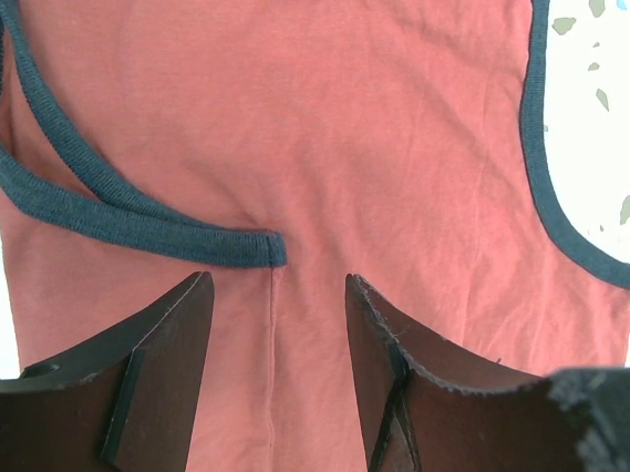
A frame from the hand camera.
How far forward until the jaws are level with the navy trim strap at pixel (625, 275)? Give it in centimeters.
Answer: The navy trim strap at pixel (625, 275): 8.1 centimeters.
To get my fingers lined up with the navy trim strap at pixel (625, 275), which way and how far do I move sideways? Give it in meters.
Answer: Just about 0.232 meters to the right.
